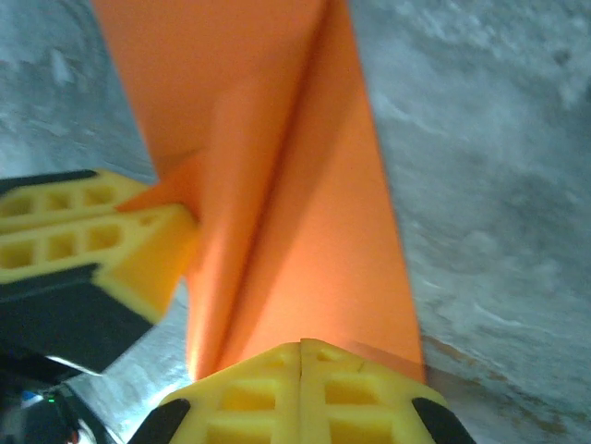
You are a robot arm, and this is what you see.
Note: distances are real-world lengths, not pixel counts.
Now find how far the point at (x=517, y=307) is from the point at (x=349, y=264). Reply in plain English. About 3.9 centimeters apart.
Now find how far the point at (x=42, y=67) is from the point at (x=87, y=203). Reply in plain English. About 13.2 centimeters apart.
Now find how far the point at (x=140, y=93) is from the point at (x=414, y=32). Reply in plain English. About 11.1 centimeters apart.
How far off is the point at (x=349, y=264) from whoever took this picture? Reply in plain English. I'd estimate 9.4 centimeters.
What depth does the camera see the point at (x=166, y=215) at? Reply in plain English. Approximately 12.3 centimeters.
